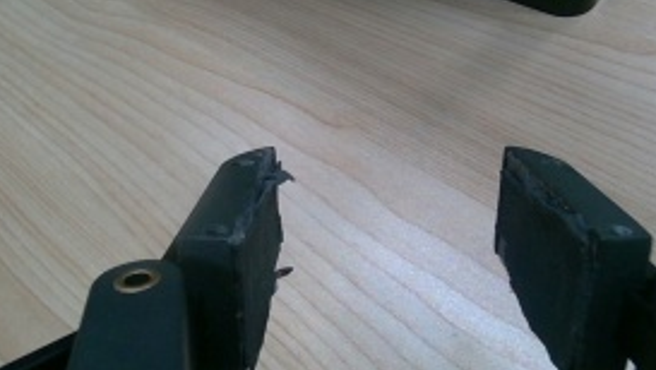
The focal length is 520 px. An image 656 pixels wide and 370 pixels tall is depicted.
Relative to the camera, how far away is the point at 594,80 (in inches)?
7.55

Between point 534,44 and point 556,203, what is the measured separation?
14.8cm

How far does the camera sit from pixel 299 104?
0.21m

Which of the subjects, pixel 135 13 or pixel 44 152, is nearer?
pixel 44 152

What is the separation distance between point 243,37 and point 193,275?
0.19 m

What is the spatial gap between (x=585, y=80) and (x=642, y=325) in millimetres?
148

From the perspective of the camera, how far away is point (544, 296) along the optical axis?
0.272 ft

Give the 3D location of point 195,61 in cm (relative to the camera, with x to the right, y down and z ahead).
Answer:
(-6.1, -5.7, 24.0)

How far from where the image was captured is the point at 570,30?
20.6 centimetres

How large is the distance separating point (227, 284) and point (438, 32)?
0.18 metres

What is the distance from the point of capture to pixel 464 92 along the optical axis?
0.20m

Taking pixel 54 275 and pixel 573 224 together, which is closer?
pixel 573 224

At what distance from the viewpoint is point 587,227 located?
7.1cm

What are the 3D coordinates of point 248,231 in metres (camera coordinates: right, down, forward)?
(-0.011, 0.007, 0.076)

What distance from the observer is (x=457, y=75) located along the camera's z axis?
0.676 ft

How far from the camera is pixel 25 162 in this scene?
0.23 metres

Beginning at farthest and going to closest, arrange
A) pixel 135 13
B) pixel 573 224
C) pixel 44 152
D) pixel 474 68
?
pixel 135 13
pixel 44 152
pixel 474 68
pixel 573 224

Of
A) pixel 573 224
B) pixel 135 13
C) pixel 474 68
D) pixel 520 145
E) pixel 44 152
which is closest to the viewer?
pixel 573 224

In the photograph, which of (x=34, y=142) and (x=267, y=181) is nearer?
(x=267, y=181)

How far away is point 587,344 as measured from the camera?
7.3cm

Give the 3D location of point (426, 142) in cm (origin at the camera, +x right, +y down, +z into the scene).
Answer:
(3.7, -1.6, 19.4)

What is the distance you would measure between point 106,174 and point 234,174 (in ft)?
0.48

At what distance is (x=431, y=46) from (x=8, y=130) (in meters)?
0.19
